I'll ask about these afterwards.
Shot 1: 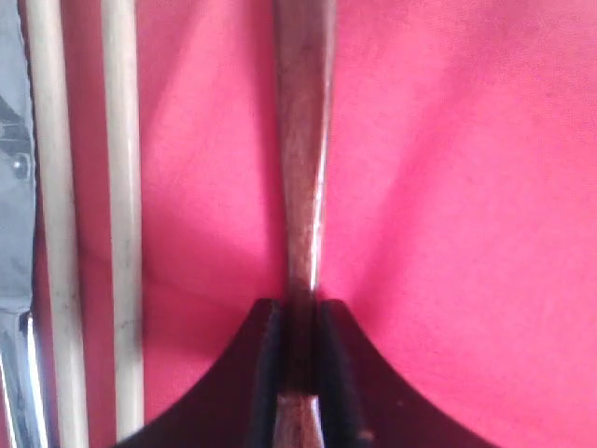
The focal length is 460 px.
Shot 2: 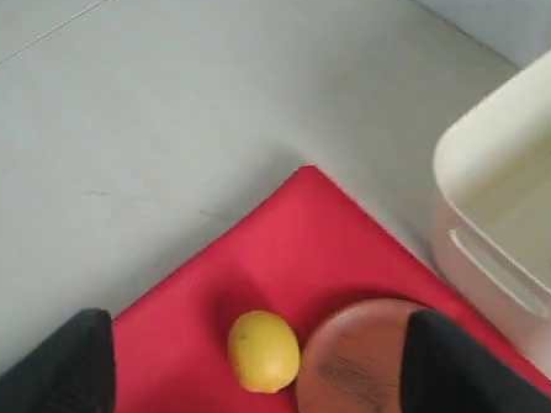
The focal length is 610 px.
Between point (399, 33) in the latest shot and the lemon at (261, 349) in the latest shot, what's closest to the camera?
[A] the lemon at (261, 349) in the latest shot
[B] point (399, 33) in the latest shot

A

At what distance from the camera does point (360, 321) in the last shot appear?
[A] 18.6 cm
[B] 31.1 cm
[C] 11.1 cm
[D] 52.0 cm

D

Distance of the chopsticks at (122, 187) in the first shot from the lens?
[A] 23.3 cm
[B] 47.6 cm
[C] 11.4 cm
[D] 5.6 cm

C

